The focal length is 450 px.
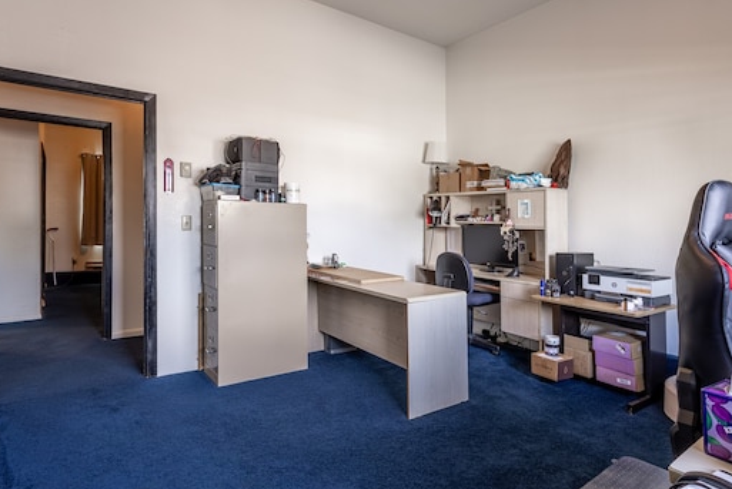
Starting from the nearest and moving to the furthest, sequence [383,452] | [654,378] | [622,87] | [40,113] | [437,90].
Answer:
1. [383,452]
2. [654,378]
3. [622,87]
4. [40,113]
5. [437,90]

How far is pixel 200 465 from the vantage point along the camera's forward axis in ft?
7.42

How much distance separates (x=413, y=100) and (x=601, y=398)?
3.47 m

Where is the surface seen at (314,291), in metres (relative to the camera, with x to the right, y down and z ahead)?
(-0.48, 0.45, 4.26)

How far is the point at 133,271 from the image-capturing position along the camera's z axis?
482 cm

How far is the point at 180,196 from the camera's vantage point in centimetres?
362

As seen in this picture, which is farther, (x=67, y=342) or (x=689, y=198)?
(x=67, y=342)

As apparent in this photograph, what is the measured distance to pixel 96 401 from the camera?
10.1 feet

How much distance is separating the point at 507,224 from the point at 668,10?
1.99 meters

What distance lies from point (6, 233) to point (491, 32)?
606 cm

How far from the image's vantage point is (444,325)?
2.87 meters

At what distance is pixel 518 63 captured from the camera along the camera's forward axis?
441 cm

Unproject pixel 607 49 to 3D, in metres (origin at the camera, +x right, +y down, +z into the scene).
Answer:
(2.01, -1.63, 3.69)

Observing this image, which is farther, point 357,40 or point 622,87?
point 357,40

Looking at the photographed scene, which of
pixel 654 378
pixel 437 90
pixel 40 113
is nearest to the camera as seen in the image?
pixel 654 378

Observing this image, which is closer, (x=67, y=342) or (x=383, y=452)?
(x=383, y=452)

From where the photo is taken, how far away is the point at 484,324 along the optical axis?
15.2 feet

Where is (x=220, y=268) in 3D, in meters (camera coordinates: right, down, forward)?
(-1.06, 0.18, 3.32)

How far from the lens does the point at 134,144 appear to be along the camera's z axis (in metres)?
4.76

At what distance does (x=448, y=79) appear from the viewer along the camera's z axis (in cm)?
522

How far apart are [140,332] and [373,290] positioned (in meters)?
3.14

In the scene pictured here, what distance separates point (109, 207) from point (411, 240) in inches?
126

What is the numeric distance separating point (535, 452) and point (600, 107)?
2876 mm
